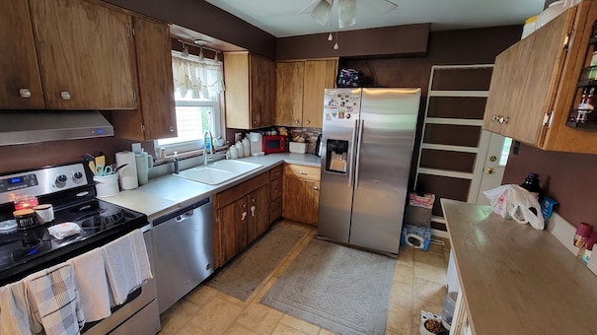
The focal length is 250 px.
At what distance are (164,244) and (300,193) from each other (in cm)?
177

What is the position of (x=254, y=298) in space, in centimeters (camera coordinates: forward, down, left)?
(211, 110, 37)

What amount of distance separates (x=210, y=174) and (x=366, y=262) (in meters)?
1.87

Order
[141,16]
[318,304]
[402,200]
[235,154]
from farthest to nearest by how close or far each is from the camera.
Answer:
[235,154], [402,200], [318,304], [141,16]

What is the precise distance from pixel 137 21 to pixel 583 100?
2.35 meters

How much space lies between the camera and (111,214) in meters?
1.52

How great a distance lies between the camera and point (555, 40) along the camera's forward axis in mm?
986

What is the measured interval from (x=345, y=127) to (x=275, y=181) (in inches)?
42.6

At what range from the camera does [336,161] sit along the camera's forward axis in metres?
2.84

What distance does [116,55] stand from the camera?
1.57 m

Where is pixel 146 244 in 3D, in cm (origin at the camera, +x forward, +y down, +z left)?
(159, 49, 97)

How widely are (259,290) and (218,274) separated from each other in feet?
1.44

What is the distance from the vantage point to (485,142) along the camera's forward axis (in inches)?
112

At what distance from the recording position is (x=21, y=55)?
1187 mm

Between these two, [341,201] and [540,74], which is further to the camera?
[341,201]

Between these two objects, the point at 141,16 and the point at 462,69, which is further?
the point at 462,69

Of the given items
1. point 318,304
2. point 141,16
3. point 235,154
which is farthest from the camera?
point 235,154

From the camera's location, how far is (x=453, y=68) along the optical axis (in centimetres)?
283

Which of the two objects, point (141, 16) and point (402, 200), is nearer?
point (141, 16)

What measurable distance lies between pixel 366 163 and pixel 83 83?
2.36 meters

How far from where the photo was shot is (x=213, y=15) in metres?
2.18

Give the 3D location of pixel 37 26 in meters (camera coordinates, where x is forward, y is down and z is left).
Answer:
(1.22, -0.71, 1.31)

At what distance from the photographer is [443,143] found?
303 centimetres
